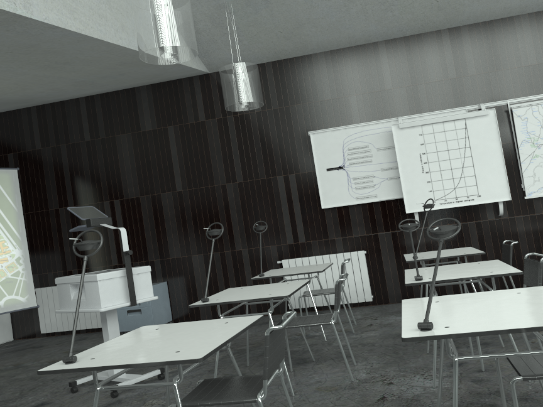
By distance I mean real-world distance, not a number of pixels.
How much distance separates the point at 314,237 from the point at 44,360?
11.1 ft

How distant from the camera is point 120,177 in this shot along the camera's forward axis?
7662mm

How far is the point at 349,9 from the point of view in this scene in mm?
6355

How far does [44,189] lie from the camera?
7921 mm

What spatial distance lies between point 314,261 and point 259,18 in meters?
2.98

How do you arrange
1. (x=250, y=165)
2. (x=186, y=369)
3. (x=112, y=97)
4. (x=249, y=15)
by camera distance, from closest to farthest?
(x=186, y=369) → (x=249, y=15) → (x=250, y=165) → (x=112, y=97)

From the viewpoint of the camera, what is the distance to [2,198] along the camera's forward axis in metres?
7.07

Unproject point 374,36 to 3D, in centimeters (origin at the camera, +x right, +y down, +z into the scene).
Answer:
(128, -207, 685)

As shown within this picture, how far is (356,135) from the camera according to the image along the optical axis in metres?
6.91

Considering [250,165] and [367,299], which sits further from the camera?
[250,165]

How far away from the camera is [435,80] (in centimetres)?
676

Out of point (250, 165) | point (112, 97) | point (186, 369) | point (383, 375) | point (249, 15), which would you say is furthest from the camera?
point (112, 97)

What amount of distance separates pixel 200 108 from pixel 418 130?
9.37 feet

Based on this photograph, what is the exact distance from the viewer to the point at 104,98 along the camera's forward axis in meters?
7.77

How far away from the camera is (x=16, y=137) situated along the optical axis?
805 cm

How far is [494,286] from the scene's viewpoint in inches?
136

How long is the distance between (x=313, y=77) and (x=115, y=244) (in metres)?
3.47

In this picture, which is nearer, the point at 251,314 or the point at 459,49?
the point at 251,314

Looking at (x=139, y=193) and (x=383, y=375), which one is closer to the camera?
(x=383, y=375)

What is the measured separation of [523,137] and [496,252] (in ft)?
4.52

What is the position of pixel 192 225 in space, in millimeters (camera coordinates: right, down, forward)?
(-1041, 295, 7405)

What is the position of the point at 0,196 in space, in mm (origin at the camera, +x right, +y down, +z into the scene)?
(-3369, -90, 7056)

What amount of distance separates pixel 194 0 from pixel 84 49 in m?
1.67
